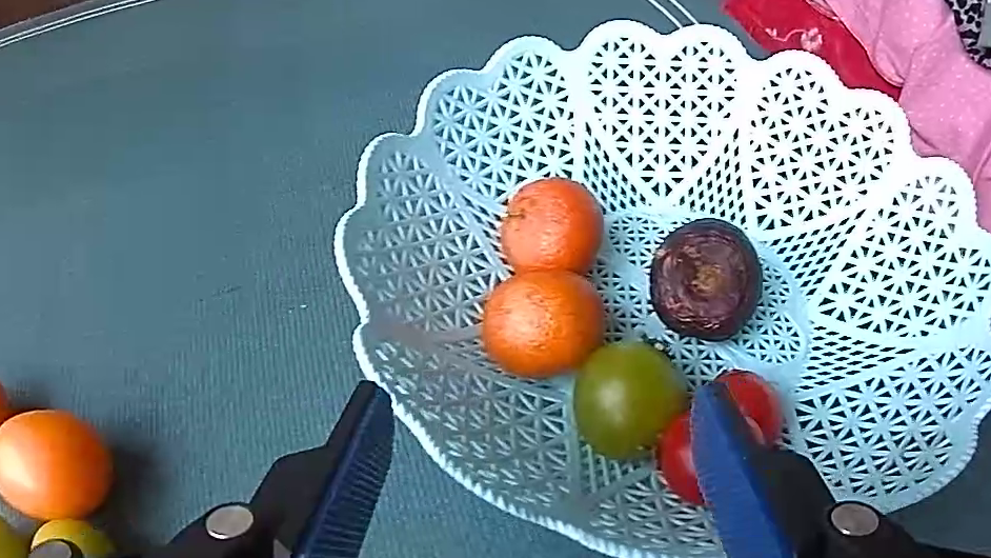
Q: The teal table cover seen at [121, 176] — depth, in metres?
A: 0.270
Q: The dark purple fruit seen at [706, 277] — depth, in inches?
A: 8.3
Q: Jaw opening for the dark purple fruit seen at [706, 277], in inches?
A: 1.6
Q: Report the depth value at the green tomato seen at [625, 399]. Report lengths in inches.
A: 6.9
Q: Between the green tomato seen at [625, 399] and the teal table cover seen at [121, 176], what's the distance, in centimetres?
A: 25.8
